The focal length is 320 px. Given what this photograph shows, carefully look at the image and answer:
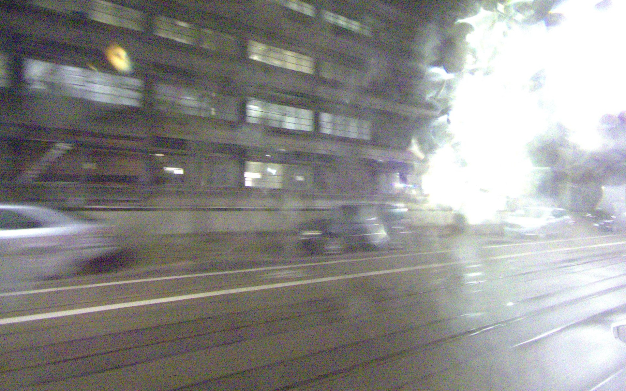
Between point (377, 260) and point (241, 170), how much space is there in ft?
50.4

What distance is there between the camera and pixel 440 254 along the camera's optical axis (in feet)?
32.2

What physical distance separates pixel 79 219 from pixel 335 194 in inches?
805

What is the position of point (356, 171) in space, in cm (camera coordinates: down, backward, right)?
(-214, -2703, 349)

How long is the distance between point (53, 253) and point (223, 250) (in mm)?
3367

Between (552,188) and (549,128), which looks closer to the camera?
(549,128)

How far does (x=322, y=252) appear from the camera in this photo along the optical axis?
9.40 meters

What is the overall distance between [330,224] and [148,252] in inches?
190

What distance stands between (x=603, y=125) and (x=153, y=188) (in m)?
26.7

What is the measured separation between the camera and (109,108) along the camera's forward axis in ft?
58.4

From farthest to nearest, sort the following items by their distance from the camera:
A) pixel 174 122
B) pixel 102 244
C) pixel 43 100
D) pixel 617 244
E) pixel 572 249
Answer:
1. pixel 174 122
2. pixel 43 100
3. pixel 617 244
4. pixel 572 249
5. pixel 102 244

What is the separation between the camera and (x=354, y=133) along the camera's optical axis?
30.5 m

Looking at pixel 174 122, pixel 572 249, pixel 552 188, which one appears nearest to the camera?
pixel 572 249

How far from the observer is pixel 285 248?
1062 centimetres

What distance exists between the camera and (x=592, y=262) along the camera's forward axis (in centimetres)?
874

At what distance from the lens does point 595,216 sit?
20.1m

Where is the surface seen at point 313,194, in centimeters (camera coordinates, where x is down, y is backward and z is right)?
(-24, -2480, -16)

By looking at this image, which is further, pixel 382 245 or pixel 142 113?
pixel 142 113

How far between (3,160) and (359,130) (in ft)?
73.4

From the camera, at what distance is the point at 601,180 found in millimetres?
52930

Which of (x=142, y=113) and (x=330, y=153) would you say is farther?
(x=330, y=153)

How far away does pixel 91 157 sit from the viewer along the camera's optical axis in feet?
58.9

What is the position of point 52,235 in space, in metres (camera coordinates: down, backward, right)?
(0.70, -6.19, -5.08)
